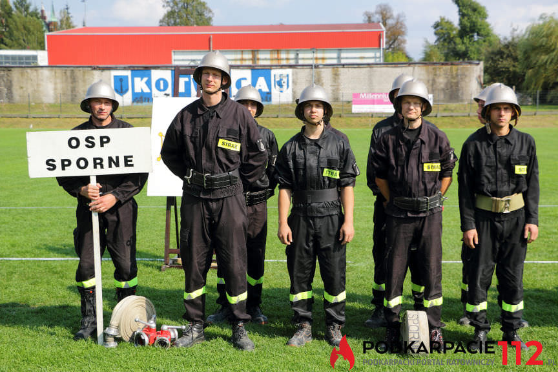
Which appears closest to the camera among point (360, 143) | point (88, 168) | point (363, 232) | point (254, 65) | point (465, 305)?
point (88, 168)

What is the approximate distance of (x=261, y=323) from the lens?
18.3ft

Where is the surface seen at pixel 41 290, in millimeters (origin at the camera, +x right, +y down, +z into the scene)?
(-3071, 1354, 6520)

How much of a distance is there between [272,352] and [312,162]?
73.0 inches

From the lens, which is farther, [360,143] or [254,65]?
[254,65]

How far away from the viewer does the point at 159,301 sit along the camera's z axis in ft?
20.4

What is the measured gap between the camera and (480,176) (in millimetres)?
4863

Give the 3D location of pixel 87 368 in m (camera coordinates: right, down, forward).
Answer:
(-1.66, 1.58, 4.39)

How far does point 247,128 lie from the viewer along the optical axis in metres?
4.92

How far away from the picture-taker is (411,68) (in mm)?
48625

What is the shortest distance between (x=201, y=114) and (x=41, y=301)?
10.8 ft

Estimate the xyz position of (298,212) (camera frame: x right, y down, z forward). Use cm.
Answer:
(20, 26, 500)

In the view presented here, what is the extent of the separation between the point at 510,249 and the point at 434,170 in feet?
3.50

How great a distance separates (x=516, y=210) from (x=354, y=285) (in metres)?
2.62

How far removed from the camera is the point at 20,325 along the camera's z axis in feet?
17.8

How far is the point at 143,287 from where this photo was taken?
6.74 metres

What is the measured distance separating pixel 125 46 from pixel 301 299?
62.6 metres

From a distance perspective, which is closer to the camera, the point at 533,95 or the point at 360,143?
the point at 360,143

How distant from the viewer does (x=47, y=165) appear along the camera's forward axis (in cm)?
478

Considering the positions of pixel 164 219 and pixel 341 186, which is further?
pixel 164 219

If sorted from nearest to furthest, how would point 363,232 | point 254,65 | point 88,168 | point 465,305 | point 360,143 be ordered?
point 88,168
point 465,305
point 363,232
point 360,143
point 254,65

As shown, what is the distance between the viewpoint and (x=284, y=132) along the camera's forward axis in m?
32.8

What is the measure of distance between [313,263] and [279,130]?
30.9m
